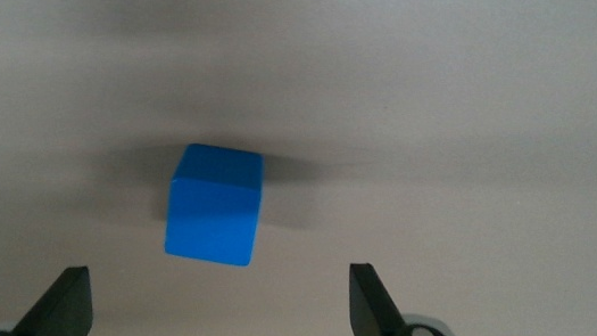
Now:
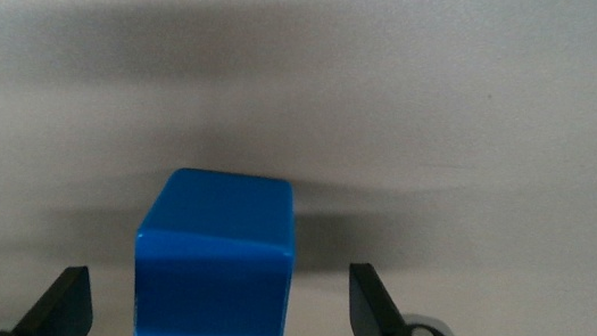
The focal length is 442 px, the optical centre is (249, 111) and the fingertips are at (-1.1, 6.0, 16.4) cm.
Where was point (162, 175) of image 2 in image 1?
[179, 139]
